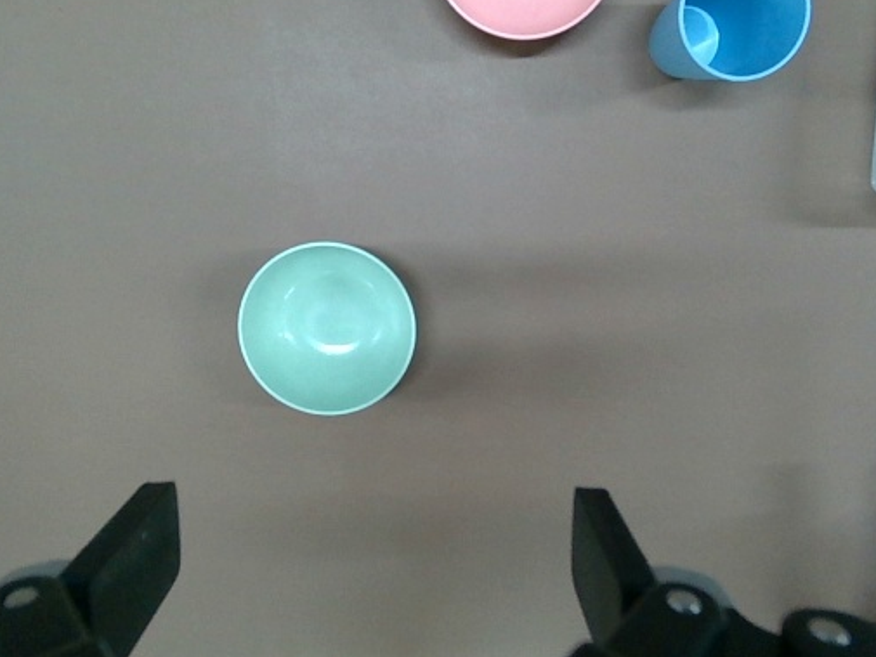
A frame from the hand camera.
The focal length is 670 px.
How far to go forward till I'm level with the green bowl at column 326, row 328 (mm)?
393 mm

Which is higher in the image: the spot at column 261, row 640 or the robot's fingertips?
The robot's fingertips

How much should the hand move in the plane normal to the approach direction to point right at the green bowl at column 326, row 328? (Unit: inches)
Left: 2.7 in / down: 1.8 in

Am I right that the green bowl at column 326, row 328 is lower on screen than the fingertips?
No

